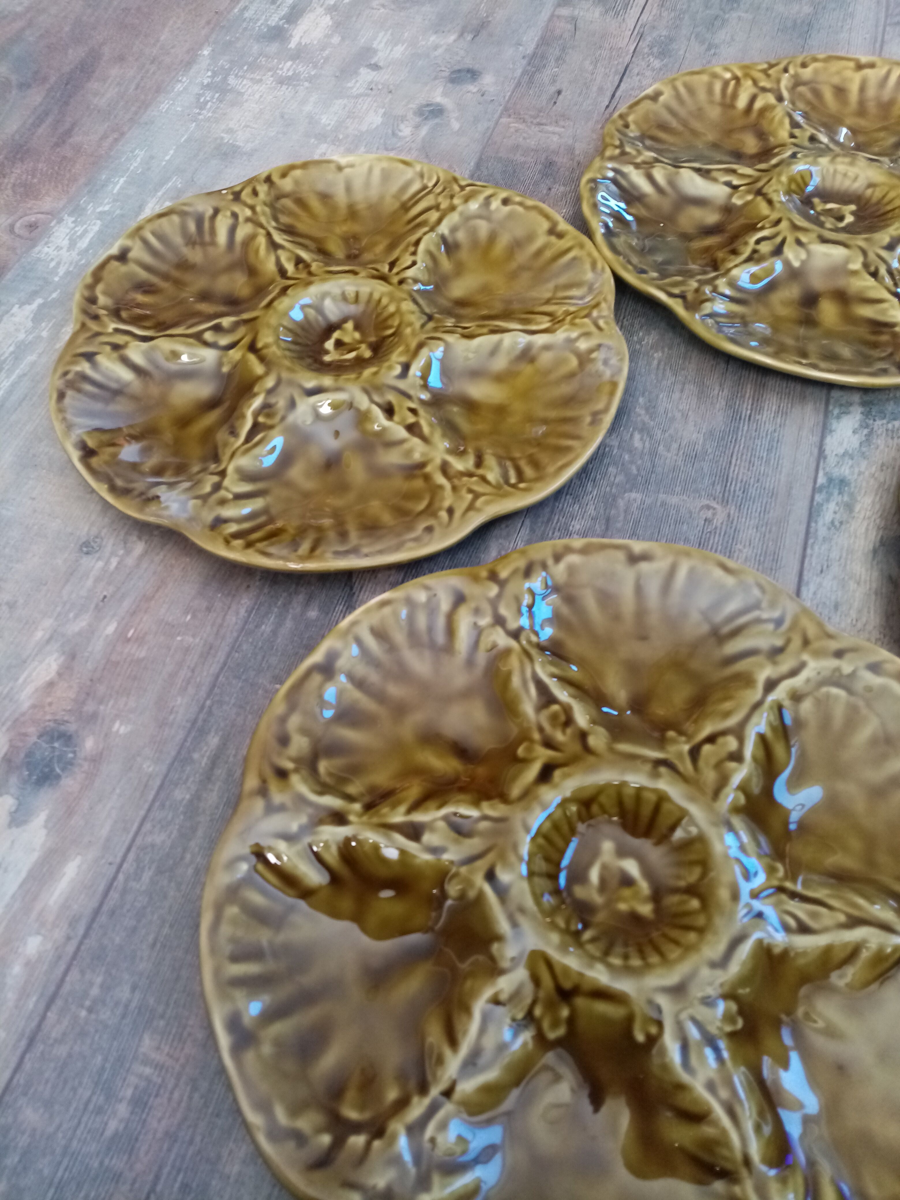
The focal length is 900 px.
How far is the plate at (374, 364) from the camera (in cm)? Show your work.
Opposite edges: (55, 364), (626, 364)
True size ≈ 25.5 cm
Size in pixels = 626 - 55 = 571 px
Distance = focal length × true size / size in pixels = 900 × 25.5 / 571 = 40.2 cm
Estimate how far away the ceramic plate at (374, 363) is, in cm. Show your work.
Opposite edges: (53, 366), (627, 366)
True size ≈ 25.6 cm
Size in pixels = 627 - 53 = 574 px
Distance = focal length × true size / size in pixels = 900 × 25.6 / 574 = 40.1 cm
